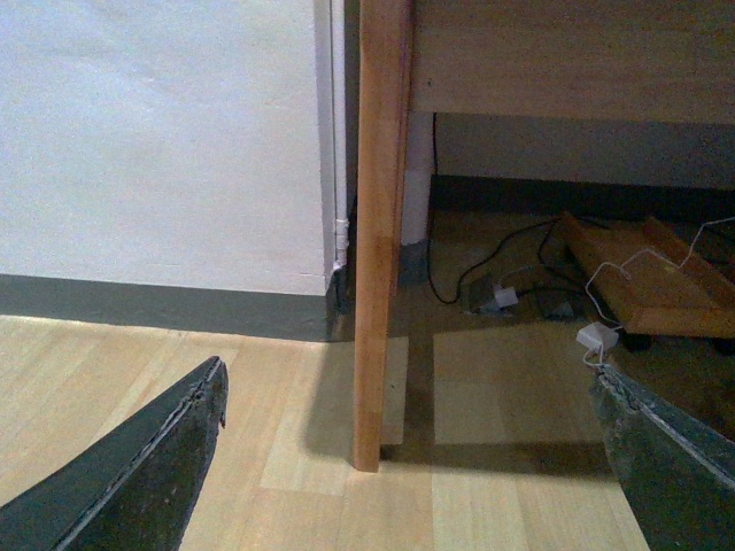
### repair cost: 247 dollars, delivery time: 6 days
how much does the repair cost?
247 dollars

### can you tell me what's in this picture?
it shows a light wooden floor with a wooden table leg in the middle, a white wall with a grey baseboard, and some cables and a wooden tray-like thing in the shade on the right.

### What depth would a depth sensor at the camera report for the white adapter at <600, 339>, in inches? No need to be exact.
37 in

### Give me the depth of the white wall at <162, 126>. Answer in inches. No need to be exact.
28 in

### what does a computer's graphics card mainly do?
it renders the images that get shown on the screen.

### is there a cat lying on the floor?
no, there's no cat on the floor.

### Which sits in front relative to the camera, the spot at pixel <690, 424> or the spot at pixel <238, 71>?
the spot at pixel <690, 424>

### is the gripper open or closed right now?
the gripper is open.

